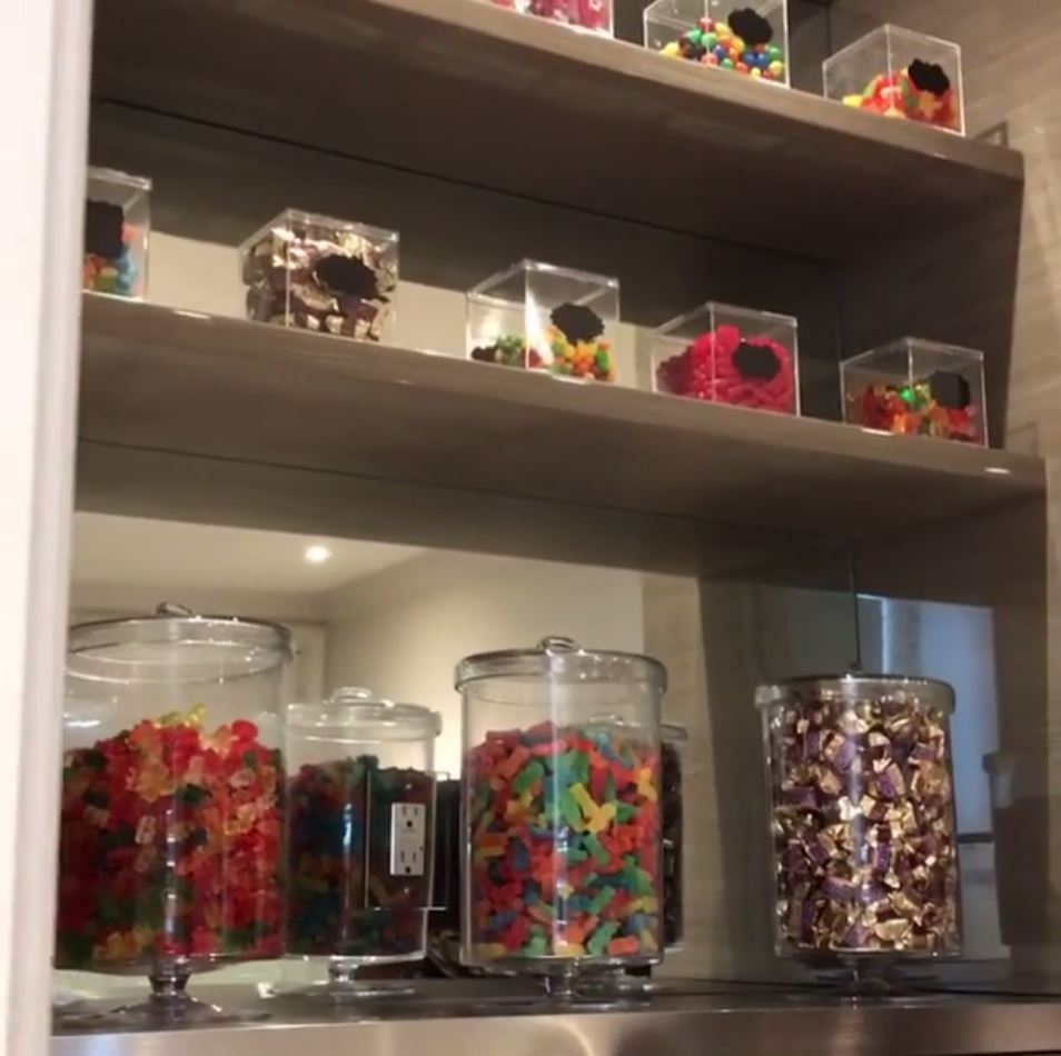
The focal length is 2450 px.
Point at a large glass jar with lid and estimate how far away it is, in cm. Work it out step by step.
Location: (171, 799)
Endpoints: (161, 1016), (181, 609)
Size in pixels = √((181 − 161)² + (1016 − 609)²) = 407 px
Physical size ≈ 30.4 cm
Depth = focal length × physical size / size in pixels = 2450 × 30.4 / 407 = 183.0 cm
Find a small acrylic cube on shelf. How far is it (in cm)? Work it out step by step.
Location: (321, 275)
Endpoints: (240, 260), (395, 288)
Size in pixels = √((395 − 240)² + (288 − 260)²) = 158 px
Physical size ≈ 12.6 cm
Depth = focal length × physical size / size in pixels = 2450 × 12.6 / 158 = 195.4 cm
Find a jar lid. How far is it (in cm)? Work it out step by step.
Location: (165, 636)
Endpoints: (67, 649), (289, 638)
Size in pixels = √((289 − 67)² + (649 − 638)²) = 222 px
Physical size ≈ 17.1 cm
Depth = focal length × physical size / size in pixels = 2450 × 17.1 / 222 = 188.7 cm
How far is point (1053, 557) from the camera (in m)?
2.204
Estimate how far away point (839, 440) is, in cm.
210.2
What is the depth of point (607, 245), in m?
2.426
